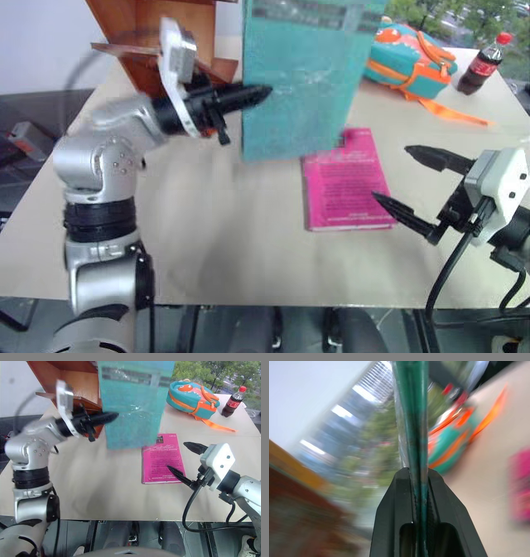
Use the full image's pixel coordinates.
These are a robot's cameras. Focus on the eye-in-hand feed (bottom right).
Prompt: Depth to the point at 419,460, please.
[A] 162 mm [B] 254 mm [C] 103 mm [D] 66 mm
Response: [D]

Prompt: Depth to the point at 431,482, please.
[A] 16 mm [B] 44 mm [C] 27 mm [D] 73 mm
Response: [D]

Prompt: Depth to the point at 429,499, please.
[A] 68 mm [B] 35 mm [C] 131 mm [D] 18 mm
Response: [A]

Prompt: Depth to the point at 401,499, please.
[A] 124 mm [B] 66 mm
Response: [B]

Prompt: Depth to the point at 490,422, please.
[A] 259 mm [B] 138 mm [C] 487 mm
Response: [C]

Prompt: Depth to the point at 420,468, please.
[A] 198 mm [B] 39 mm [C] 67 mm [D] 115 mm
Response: [C]

